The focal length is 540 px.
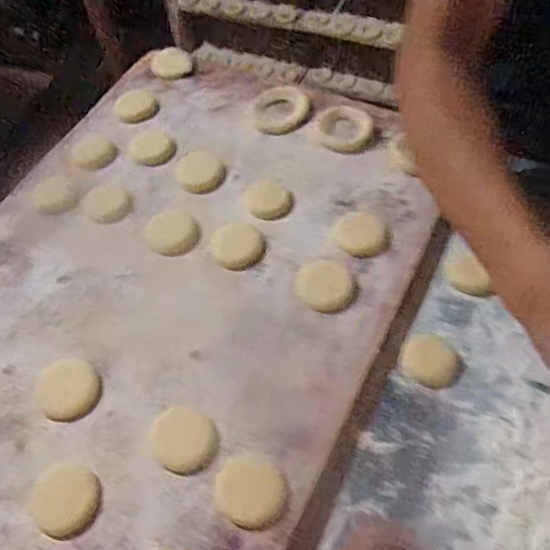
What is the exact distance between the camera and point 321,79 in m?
1.759

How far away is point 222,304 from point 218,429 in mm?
119

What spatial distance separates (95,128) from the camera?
2.093ft

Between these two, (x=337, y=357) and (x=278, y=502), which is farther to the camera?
(x=337, y=357)

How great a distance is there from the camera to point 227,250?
20.69 inches

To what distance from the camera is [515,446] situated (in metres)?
0.426

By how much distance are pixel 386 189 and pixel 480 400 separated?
225 millimetres

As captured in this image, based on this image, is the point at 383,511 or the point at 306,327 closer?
the point at 383,511

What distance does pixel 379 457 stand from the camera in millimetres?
426

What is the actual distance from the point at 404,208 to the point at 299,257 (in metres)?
0.117

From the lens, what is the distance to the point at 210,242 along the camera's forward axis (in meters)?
0.532

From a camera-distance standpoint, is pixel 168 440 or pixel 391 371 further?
pixel 391 371

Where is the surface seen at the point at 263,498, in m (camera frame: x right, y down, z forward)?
(-0.009, 0.167, 0.401)

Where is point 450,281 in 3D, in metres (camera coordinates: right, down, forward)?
(0.168, 0.006, 0.514)

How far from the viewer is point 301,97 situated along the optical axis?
62.2cm

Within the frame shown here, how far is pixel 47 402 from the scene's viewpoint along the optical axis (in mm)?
453

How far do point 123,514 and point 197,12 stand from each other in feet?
5.702

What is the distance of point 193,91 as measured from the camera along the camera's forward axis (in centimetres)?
67.1

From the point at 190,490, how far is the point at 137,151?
37.3cm

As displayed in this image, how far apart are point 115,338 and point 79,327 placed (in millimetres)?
37

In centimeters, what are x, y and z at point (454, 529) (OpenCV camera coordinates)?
(13.2, 18.8, 39.7)
